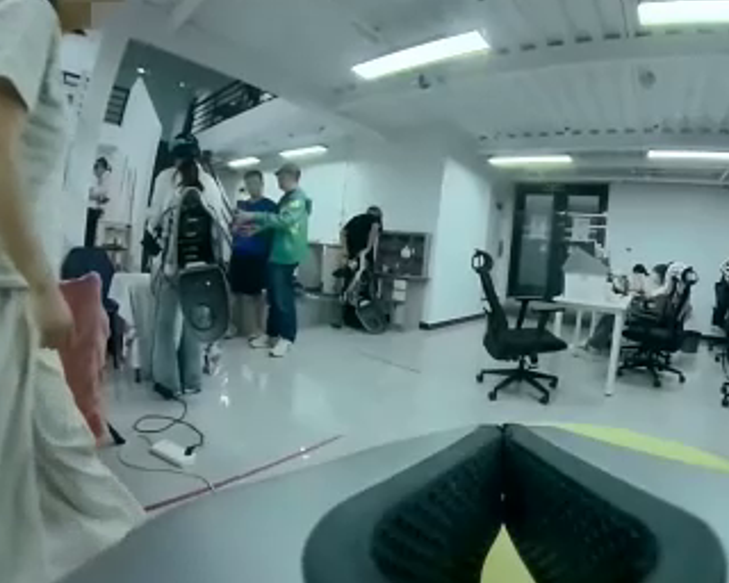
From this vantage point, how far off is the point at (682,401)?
Roughly 77.7 in

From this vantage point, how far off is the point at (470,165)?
Roughly 195.8 in

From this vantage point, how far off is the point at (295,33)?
Roughly 115.3 in

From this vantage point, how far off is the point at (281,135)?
Roughly 234.4 in

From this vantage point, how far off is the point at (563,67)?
Roughly 86.2 in

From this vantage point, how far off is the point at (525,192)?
Roughly 203.7 in

